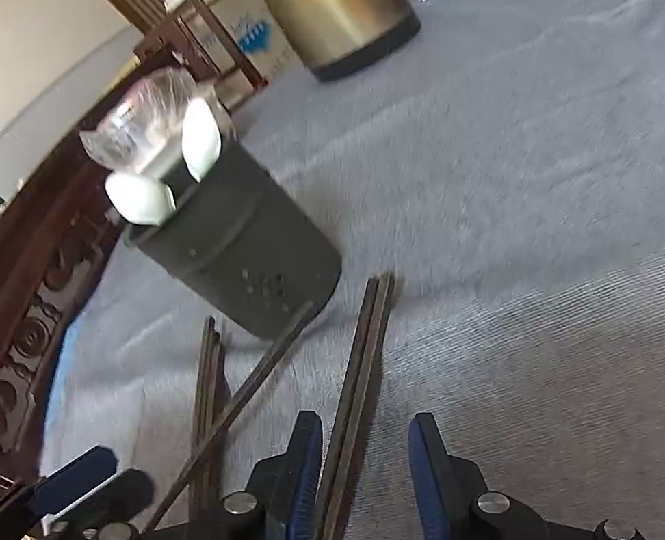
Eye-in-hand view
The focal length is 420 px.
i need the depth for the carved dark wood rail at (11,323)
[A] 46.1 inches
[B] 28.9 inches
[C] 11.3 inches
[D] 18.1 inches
D
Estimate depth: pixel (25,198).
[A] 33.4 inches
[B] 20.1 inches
B
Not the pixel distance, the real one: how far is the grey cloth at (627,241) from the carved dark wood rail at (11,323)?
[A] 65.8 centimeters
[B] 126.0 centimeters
A
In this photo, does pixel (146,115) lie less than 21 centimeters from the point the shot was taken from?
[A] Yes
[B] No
B
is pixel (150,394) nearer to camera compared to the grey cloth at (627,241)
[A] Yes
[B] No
B
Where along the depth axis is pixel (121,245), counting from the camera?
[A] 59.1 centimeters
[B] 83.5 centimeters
A
